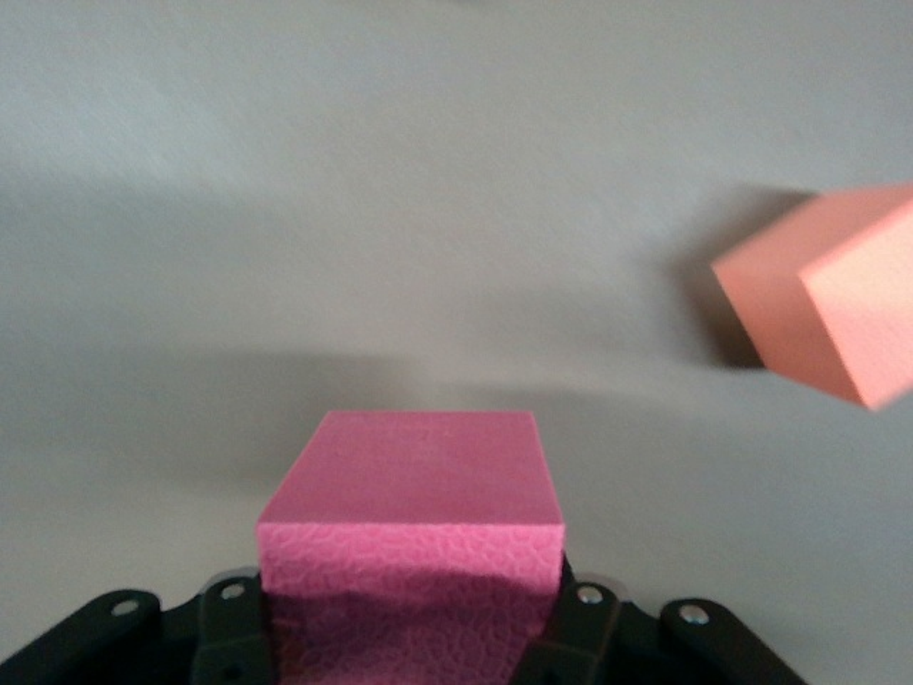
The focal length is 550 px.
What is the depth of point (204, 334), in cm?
24.0
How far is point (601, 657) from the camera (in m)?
0.090
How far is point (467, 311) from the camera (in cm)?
24.6
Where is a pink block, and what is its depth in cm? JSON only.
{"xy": [410, 534], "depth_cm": 10.7}
